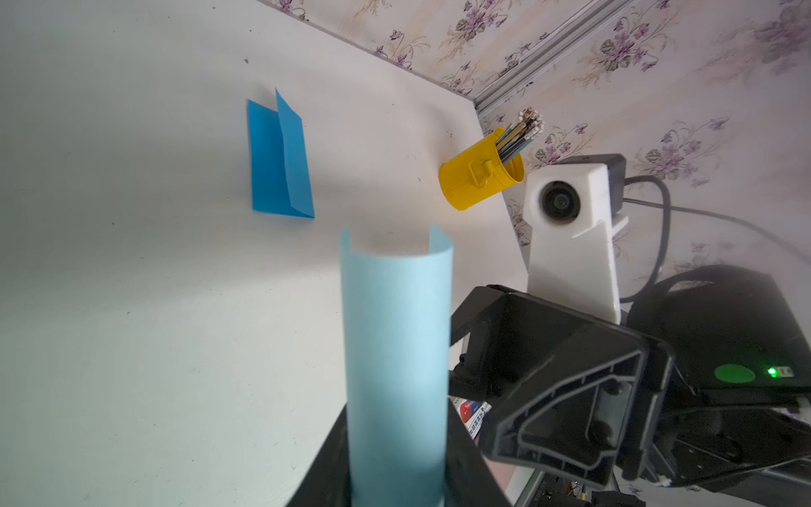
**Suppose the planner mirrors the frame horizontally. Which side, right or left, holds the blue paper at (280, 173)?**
right

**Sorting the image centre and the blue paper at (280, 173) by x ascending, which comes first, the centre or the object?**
the object

